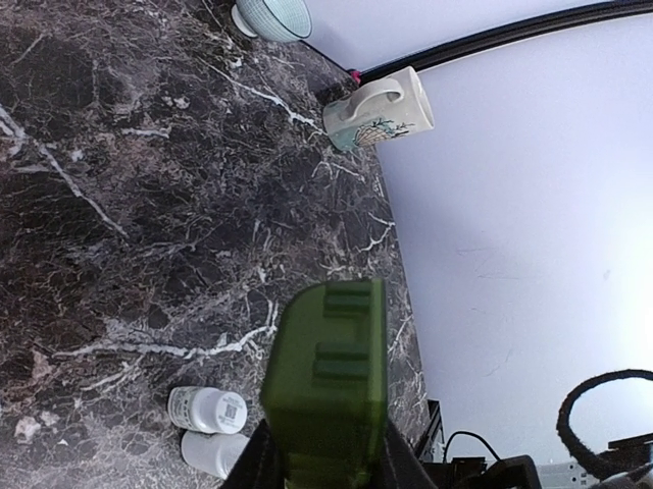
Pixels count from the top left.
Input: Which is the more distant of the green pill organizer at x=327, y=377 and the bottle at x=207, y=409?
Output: bottle
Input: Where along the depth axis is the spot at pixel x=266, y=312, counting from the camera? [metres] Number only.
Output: 0.303
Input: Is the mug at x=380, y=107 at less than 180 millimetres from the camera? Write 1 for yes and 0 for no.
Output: 0
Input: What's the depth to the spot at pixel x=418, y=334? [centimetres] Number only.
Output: 70.9
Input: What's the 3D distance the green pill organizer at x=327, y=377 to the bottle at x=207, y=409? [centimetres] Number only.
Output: 14.9
